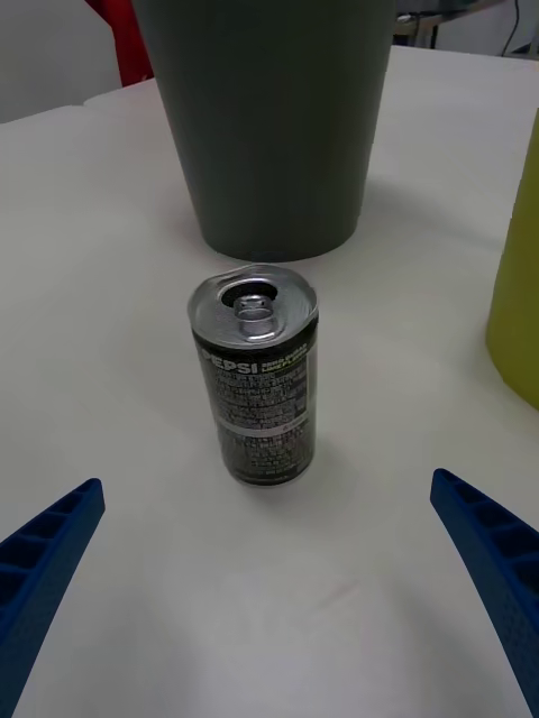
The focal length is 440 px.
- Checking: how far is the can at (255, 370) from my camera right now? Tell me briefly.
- Somewhere near 16 centimetres.
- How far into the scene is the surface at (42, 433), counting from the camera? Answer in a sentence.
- I'd say 25 centimetres.
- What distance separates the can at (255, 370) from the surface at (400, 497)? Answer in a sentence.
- I get 11 centimetres.
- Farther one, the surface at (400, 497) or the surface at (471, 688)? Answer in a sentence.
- I'd go with the surface at (400, 497).
